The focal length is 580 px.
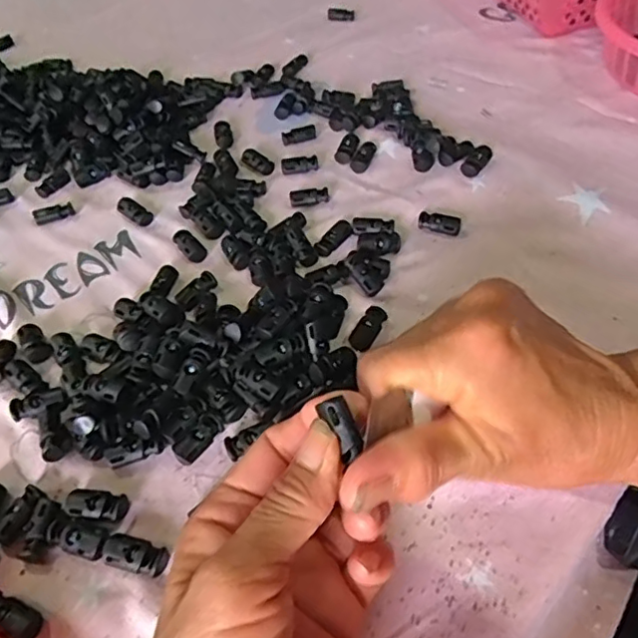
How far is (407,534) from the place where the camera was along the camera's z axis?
0.260 metres

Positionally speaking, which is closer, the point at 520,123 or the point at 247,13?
the point at 520,123

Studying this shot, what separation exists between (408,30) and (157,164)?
296 millimetres

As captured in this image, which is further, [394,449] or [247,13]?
[247,13]

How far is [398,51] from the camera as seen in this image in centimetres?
53.2

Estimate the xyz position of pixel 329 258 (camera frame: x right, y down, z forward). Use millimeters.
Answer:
(7, -39, 371)

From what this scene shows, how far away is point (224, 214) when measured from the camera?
395mm

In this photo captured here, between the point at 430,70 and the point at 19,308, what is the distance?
385mm

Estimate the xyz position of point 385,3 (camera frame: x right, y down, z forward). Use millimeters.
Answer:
(68, -324, 592)

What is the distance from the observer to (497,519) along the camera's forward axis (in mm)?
261

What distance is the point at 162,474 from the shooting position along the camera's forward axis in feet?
0.947

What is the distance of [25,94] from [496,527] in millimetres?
479

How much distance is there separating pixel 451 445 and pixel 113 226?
30.3 cm

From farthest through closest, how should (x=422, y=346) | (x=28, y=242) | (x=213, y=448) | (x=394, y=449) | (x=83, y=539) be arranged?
(x=28, y=242) > (x=213, y=448) > (x=83, y=539) > (x=422, y=346) > (x=394, y=449)

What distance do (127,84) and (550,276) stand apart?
38.5 cm

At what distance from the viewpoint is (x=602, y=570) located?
0.281m

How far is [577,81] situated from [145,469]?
447 mm

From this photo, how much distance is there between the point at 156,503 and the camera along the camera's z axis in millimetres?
279

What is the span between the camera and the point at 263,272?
358 mm

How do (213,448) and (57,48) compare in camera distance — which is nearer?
(213,448)

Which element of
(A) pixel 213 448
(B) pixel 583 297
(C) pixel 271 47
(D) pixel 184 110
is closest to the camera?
(A) pixel 213 448

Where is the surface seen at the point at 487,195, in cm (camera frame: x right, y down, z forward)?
(11.7, -8.5, 39.8)

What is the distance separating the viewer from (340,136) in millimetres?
456
